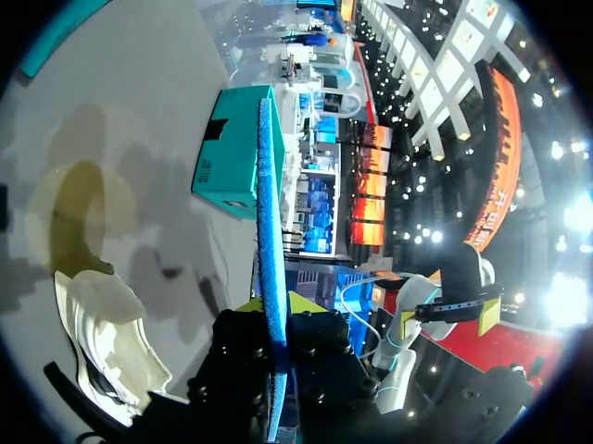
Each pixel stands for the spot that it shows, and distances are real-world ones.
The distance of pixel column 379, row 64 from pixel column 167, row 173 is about 373.4 in.
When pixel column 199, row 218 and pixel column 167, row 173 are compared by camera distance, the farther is pixel column 199, row 218.
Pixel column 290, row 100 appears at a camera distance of 185.9 in.
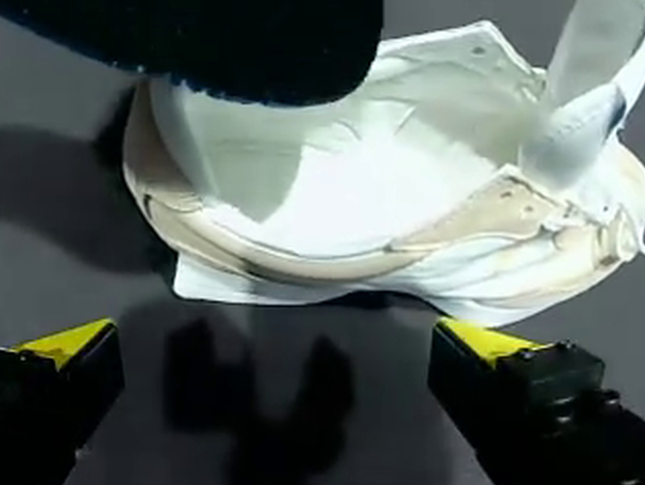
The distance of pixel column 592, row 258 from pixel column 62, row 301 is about 10.7 in.
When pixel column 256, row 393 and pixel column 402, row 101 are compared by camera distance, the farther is pixel column 256, row 393.
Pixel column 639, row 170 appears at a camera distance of 8.0 in.
